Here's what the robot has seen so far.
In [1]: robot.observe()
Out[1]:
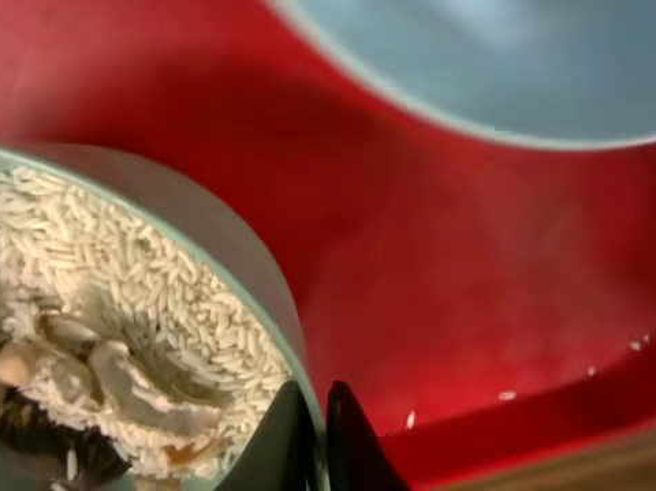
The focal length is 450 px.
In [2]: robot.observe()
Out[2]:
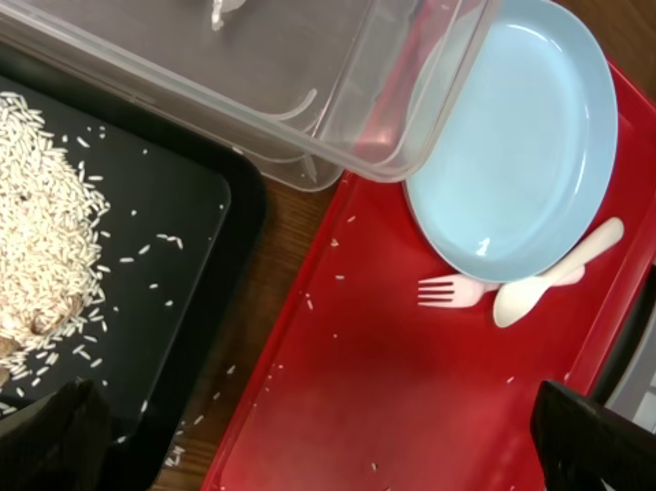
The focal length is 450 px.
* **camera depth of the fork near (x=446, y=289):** 12in.
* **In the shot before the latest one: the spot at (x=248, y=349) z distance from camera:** 4in.
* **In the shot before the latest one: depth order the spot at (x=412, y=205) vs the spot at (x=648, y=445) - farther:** The spot at (x=648, y=445).
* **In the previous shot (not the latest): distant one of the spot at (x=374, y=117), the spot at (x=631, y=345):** The spot at (x=631, y=345).
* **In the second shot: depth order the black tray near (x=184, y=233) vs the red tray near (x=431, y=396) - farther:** The red tray.
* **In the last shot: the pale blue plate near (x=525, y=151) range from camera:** 13in.
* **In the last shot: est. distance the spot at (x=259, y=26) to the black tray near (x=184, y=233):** 5in.
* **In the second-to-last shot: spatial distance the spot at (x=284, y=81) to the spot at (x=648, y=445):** 8in.
